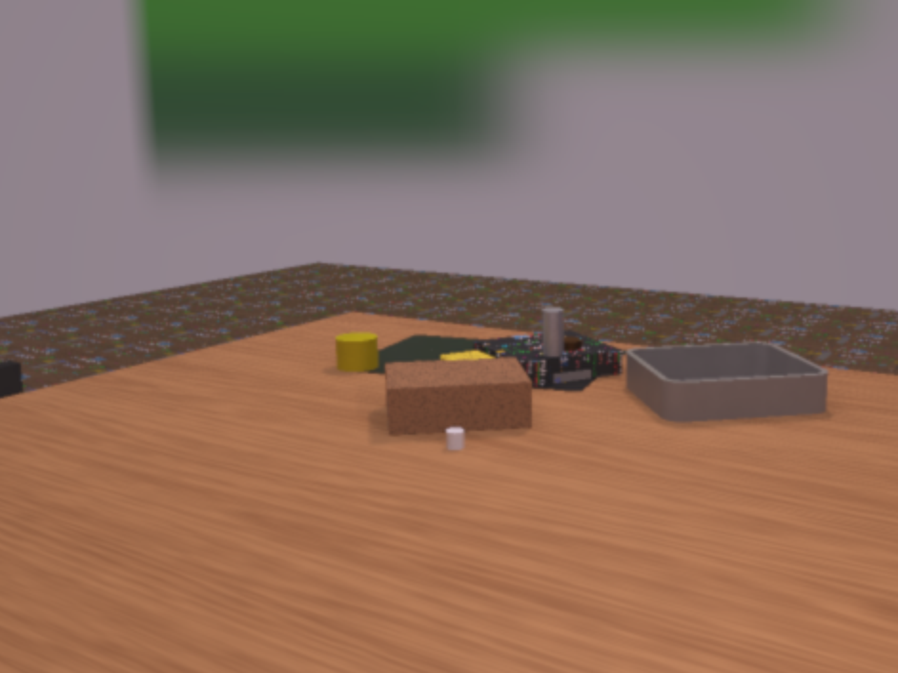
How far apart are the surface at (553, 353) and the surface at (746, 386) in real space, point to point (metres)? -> 0.267 meters
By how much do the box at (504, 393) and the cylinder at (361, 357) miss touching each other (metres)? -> 0.175 meters
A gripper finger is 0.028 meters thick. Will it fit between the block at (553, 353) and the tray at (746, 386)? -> yes
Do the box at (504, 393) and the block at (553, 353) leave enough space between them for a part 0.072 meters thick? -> no
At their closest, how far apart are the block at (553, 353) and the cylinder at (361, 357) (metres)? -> 0.135 meters
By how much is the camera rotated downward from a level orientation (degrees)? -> 12°
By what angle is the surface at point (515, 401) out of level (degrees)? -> 90°
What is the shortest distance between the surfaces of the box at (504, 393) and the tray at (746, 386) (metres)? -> 0.148 meters
